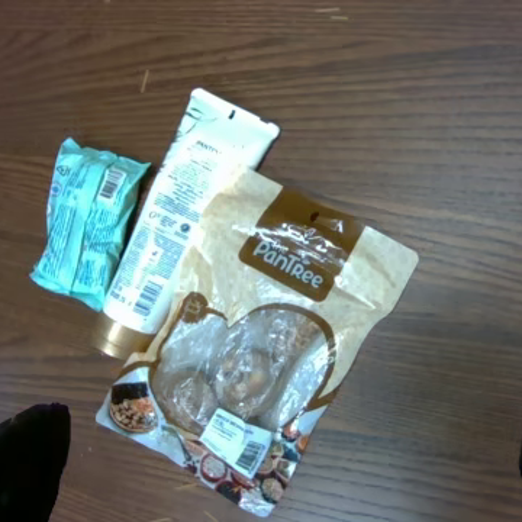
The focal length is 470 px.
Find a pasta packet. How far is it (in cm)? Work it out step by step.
Position in the image: (293, 276)
Edge pixels: (178, 463), (328, 208)
Size in pixels = √((328 - 178)² + (463 - 208)²) = 296 px
Physical size ≈ 22.1 cm
Depth = focal length × physical size / size in pixels = 470 × 22.1 / 296 = 35.1 cm
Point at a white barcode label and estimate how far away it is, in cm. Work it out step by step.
Position in the image: (239, 441)
Edge pixels: (207, 425), (264, 457)
Size in pixels = √((264 - 207)² + (457 - 425)²) = 65 px
Physical size ≈ 4.7 cm
Depth = focal length × physical size / size in pixels = 470 × 4.7 / 65 = 34.0 cm
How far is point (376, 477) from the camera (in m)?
0.335
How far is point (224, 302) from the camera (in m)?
0.345
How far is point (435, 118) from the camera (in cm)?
33.6
